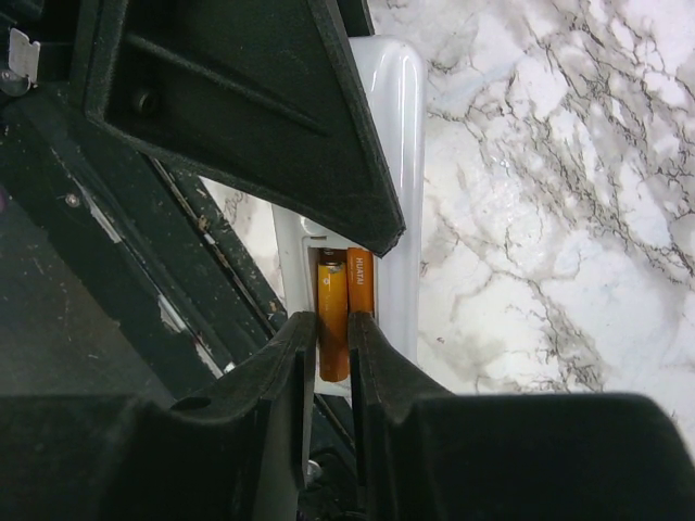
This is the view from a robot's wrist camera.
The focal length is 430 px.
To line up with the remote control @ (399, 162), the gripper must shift right.
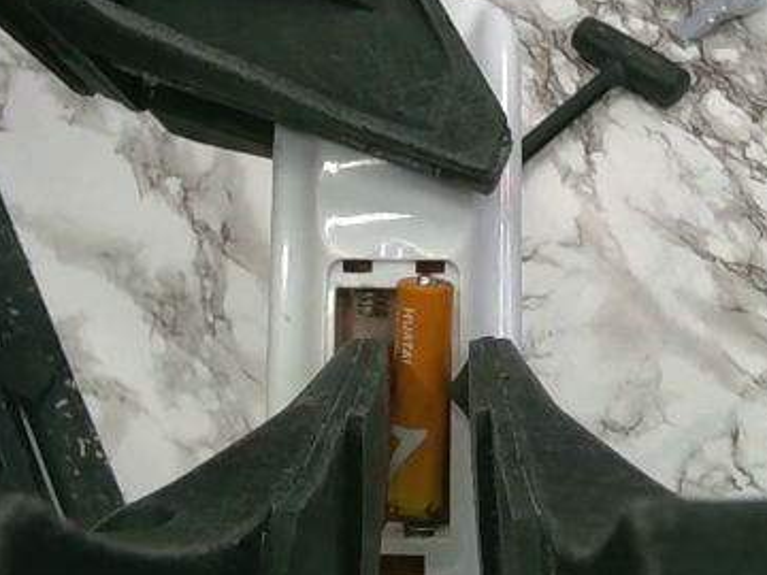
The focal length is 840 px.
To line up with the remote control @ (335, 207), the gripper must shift left.
